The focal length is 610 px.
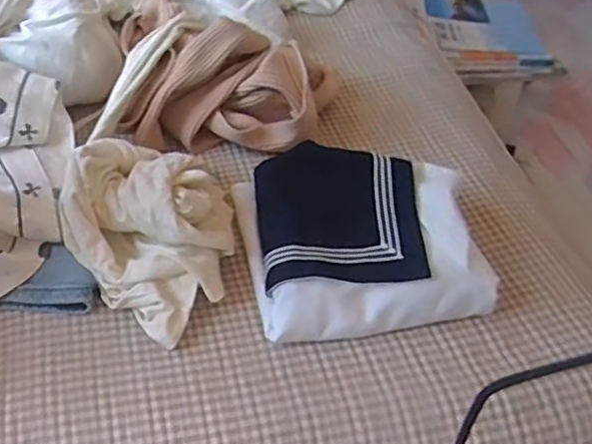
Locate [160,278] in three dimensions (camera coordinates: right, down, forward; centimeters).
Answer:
(-13.2, 5.4, 57.5)

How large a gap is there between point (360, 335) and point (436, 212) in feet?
0.49

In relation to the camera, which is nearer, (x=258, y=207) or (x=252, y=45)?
(x=258, y=207)

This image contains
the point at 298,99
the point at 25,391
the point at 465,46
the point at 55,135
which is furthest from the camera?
the point at 465,46

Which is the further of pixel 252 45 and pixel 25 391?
pixel 252 45

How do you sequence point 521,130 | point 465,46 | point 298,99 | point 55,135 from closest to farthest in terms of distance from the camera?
point 55,135, point 298,99, point 465,46, point 521,130

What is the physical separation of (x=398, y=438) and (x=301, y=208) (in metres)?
0.25

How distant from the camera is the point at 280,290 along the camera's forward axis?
58.8 centimetres

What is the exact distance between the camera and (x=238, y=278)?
25.17 inches

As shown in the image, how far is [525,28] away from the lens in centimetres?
120.7

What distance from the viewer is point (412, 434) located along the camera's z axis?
0.55m

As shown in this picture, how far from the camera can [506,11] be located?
1253mm

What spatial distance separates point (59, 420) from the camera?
1.646 ft

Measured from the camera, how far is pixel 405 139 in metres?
0.82

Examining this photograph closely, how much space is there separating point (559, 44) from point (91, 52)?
1322mm

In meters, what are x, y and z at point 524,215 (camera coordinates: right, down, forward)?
(0.248, -0.006, 0.724)

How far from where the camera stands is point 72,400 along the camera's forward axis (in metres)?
0.52

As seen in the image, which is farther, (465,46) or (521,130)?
(521,130)

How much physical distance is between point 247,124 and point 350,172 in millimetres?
151

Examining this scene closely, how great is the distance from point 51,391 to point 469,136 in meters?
0.59

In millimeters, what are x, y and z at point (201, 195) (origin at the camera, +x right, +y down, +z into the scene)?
(-99, -27, 621)

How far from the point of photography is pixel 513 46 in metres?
1.22

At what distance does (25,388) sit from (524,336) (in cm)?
47.1
